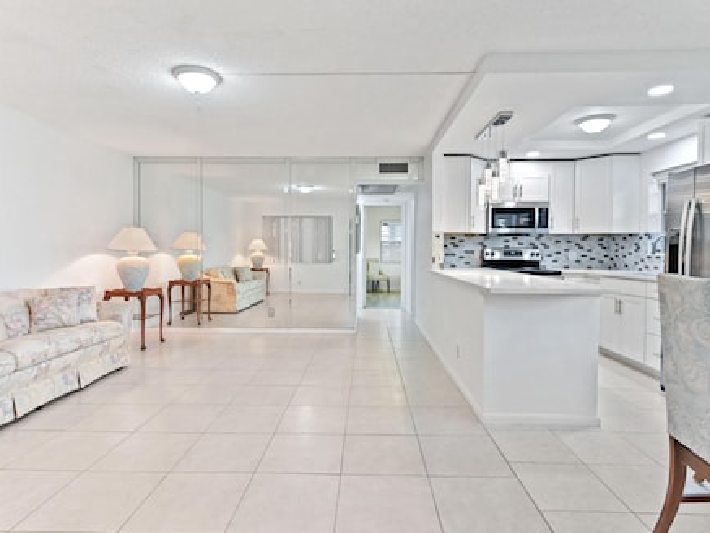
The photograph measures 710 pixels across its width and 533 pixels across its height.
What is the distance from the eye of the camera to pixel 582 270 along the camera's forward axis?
4941mm

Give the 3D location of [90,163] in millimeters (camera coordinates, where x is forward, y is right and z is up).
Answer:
(4887, -3237, 1267)

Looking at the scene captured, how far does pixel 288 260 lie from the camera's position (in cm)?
609

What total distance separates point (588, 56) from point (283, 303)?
4.69 metres

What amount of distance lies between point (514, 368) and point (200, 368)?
9.61ft

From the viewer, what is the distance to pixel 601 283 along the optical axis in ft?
14.7

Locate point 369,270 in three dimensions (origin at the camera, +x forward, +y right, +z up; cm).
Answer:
(1067, 37, -9)

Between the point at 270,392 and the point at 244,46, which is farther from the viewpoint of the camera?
the point at 270,392

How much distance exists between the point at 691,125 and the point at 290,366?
4.59 m

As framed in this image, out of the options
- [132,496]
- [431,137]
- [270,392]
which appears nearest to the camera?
[132,496]

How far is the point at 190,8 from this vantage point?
2.15 m

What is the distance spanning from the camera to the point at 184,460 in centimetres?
230

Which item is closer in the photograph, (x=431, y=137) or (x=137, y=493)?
(x=137, y=493)

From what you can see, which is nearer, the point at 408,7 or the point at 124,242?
the point at 408,7

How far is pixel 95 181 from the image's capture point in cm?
498

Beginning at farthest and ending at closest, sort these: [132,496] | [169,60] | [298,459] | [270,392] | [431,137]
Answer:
[431,137], [270,392], [169,60], [298,459], [132,496]

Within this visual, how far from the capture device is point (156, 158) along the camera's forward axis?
5.86 m

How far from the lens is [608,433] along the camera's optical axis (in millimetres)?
2683

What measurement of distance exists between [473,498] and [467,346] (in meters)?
1.44

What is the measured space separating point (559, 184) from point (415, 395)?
3.53m

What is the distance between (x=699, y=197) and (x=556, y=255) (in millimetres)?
2211

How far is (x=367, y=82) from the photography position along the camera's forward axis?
10.2 feet

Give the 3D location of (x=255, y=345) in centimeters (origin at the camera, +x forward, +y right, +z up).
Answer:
(510, -125, -98)
